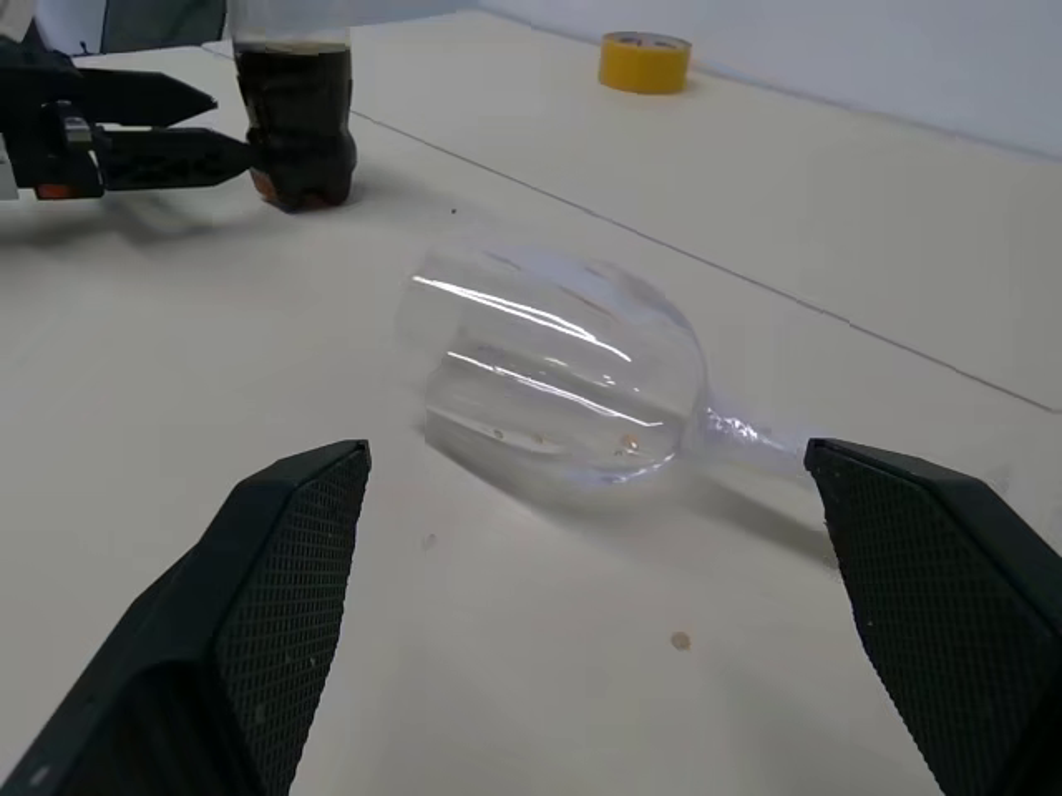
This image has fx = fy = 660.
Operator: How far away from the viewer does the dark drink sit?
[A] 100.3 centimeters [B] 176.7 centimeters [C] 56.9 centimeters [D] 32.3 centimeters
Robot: [D]
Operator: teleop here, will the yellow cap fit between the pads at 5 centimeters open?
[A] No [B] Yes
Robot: [A]
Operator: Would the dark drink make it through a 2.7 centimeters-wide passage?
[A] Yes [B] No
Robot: [B]
